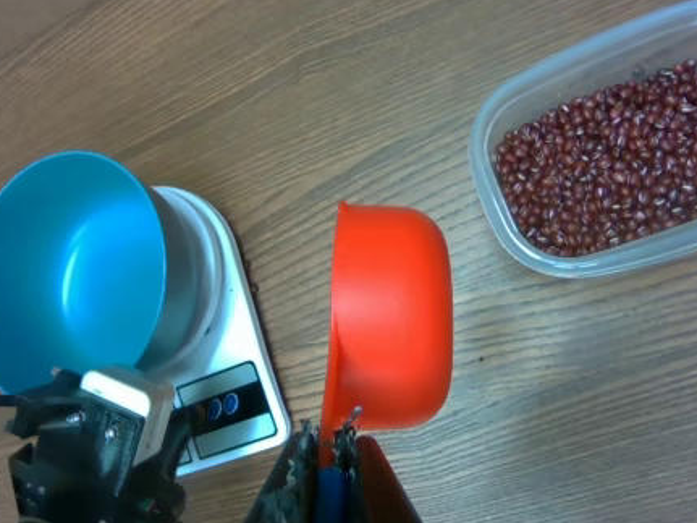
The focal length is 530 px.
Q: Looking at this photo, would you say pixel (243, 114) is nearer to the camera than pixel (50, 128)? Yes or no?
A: yes
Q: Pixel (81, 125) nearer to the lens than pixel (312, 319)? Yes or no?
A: no
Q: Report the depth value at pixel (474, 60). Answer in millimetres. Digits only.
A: 374
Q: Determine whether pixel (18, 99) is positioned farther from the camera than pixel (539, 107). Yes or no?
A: yes
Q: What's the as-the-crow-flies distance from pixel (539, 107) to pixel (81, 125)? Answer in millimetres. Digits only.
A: 399
